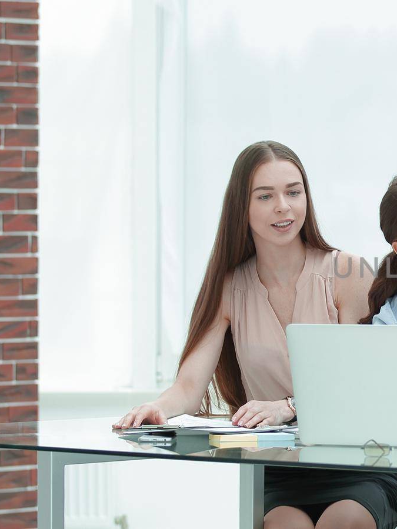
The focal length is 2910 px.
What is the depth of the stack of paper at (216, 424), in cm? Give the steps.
Opposite edges: (115, 430), (297, 428)
Physical size ≈ 36.9 cm
Size in pixels = √((297 - 115)² + (430 - 428)²) = 182 px
Depth = focal length × physical size / size in pixels = 2910 × 36.9 / 182 = 590.0 cm
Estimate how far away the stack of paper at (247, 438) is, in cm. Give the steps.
Opposite edges: (208, 440), (295, 440)
Physical size ≈ 16.9 cm
Size in pixels = 295 - 208 = 87 px
Depth = focal length × physical size / size in pixels = 2910 × 16.9 / 87 = 565.3 cm
